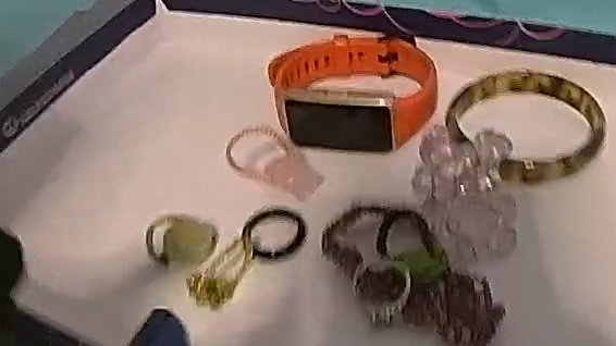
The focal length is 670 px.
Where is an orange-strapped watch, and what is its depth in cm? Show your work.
Position in the image: (342, 120)
Edge pixels: (275, 93), (436, 93)
Size in the image = 436 - 275 = 161 px
Actual size ≈ 6.1 cm
Distance from the camera = focal length · actual size / size in the image = 670 · 6.1 / 161 = 25.4 cm
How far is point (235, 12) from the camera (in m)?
0.314
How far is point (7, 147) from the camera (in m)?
0.246
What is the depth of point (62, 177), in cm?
25.5
